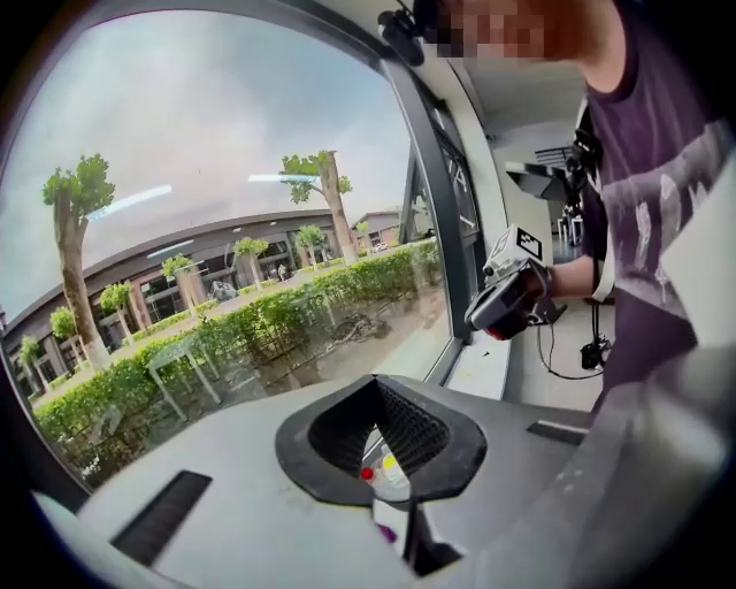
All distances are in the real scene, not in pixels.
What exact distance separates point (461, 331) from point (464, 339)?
2.31 inches

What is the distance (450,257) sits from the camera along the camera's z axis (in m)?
0.919

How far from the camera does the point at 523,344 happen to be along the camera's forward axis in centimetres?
126.1

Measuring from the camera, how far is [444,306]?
1052mm

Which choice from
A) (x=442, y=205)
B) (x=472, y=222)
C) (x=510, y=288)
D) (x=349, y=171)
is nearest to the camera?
(x=510, y=288)

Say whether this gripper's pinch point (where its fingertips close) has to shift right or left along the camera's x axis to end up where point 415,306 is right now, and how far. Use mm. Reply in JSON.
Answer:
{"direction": "right", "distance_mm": 217}

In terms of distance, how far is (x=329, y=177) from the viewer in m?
0.541

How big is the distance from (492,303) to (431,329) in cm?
82.3

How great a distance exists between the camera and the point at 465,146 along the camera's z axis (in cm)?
122.2

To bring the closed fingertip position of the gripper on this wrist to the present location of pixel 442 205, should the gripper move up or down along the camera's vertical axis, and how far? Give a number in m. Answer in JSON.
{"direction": "up", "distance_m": 0.531}

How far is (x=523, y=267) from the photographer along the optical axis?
19.1 centimetres

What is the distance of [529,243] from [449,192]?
0.763 m

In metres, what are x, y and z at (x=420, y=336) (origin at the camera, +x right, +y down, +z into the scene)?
(0.259, 0.227, 0.901)

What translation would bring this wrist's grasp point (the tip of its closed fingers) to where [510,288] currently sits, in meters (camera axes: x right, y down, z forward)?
(0.174, -0.062, 0.084)

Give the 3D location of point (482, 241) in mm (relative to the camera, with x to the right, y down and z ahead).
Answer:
(1061, -514, 1470)

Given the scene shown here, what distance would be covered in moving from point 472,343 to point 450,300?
31.9cm

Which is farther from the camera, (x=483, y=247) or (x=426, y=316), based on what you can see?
(x=483, y=247)

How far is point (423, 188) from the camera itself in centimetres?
86.7

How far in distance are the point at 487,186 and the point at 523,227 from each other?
495 millimetres

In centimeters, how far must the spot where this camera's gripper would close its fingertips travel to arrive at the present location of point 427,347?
90.9

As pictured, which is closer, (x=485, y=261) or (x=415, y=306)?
(x=415, y=306)

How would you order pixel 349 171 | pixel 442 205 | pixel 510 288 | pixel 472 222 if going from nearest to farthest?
1. pixel 510 288
2. pixel 349 171
3. pixel 442 205
4. pixel 472 222

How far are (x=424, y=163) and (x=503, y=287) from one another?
92.1 centimetres

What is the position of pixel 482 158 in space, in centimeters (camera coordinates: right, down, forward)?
(100.3, -124.1, 117.7)

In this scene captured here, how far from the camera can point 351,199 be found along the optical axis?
60.7 cm

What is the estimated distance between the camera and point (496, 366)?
0.766 m

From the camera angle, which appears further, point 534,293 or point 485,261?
point 485,261
